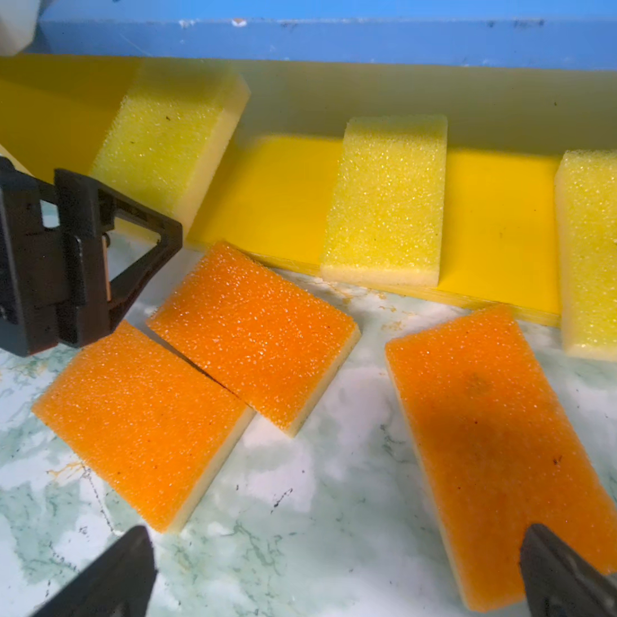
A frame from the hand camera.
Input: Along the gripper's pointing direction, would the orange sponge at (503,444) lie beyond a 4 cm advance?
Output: Yes.
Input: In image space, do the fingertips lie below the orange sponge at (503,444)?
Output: Yes.
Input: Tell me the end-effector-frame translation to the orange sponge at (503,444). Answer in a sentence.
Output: In the end effector's frame, the offset from the fingertips to the orange sponge at (503,444) is 8.2 cm right, 3.4 cm down and 7.3 cm forward.
